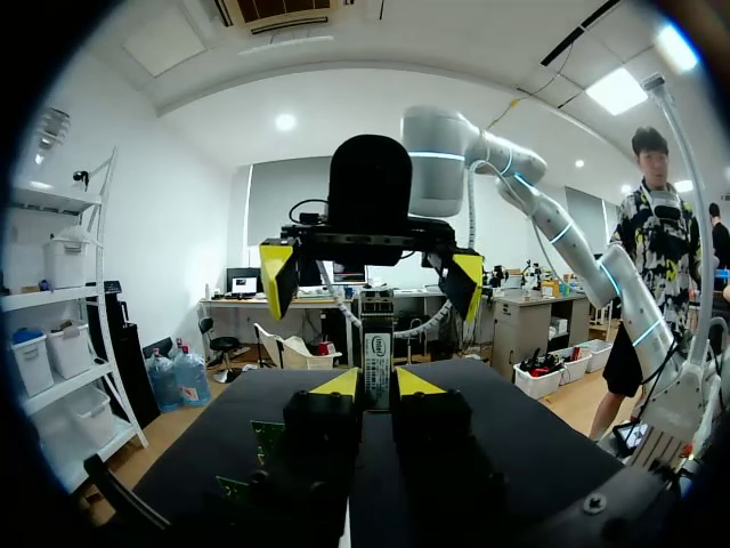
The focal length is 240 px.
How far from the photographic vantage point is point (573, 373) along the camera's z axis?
1414 mm

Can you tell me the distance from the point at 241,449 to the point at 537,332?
2.08 m

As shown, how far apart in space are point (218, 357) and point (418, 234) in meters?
2.95

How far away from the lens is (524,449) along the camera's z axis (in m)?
0.25

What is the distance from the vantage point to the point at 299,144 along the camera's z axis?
249.3cm

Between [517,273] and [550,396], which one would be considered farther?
[517,273]

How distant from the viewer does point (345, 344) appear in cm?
243.8

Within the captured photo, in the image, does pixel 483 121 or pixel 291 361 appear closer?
pixel 291 361

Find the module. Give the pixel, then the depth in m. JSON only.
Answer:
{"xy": [379, 352], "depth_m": 0.100}

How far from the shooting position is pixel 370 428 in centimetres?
36.5

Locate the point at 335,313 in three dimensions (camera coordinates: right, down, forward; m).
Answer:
(-0.418, 0.352, 2.444)

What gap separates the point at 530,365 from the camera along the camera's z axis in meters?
1.51

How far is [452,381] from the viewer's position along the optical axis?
52.3 cm

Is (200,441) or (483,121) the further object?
(483,121)

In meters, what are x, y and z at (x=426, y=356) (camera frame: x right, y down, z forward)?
(0.543, 0.846, 2.493)

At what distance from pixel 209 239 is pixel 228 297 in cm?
78.0

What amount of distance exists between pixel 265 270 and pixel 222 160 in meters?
3.52

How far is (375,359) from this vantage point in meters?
0.10
